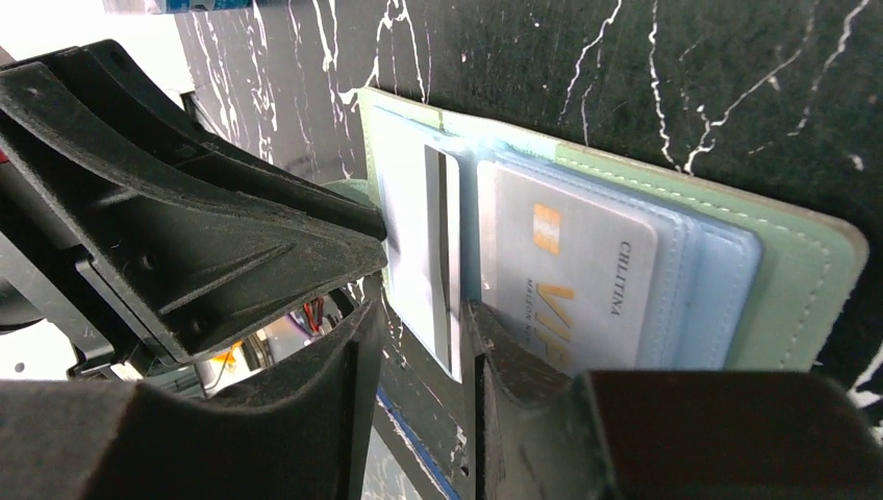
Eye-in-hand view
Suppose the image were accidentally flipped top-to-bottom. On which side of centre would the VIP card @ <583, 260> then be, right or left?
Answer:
Right.
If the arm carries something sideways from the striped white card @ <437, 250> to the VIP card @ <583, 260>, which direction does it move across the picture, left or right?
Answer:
Right.
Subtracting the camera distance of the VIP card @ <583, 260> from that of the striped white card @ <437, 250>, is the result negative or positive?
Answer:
Positive.
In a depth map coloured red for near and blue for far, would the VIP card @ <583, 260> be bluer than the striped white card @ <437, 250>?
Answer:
No.
